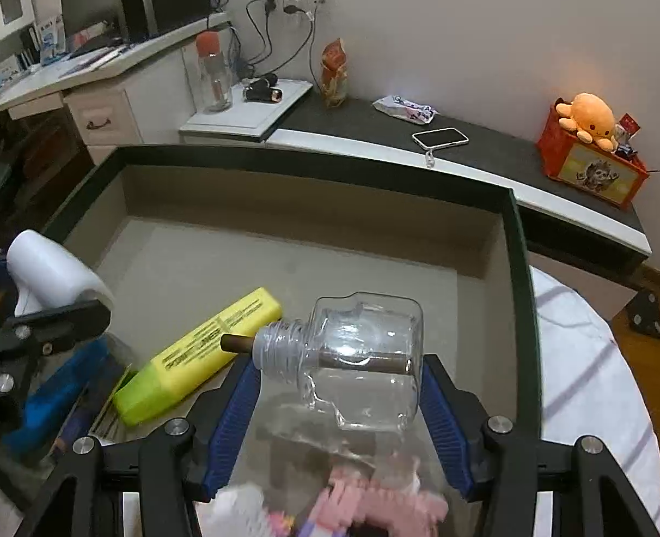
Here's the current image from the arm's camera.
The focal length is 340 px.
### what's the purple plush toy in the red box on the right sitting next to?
the plush toy there is actually orange, and it's next to a small red item.

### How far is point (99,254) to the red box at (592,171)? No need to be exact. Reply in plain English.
The distance from point (99,254) to the red box at (592,171) is 107 cm.

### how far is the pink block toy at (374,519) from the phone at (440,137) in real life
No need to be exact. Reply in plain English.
The distance of the phone at (440,137) from the pink block toy at (374,519) is about 95 cm.

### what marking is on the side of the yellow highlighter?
black printed text

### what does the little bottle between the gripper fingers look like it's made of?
it looks like clear glass.

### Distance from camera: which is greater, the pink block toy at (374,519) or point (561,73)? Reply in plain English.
As for the pink block toy at (374,519) and point (561,73), the farther away is point (561,73).

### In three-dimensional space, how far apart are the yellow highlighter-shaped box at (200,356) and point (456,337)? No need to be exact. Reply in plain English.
A straight line from the yellow highlighter-shaped box at (200,356) to point (456,337) would be 14 cm long.

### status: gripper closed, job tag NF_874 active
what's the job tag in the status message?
NF_874

